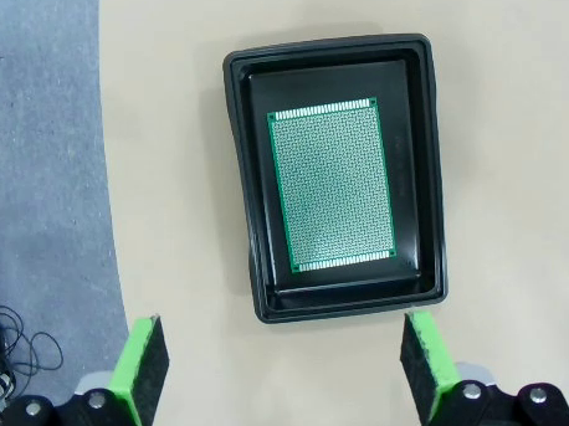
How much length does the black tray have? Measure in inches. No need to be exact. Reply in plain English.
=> The actual length of the black tray is close to 8 in.
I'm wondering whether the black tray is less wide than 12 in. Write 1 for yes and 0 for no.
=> 1
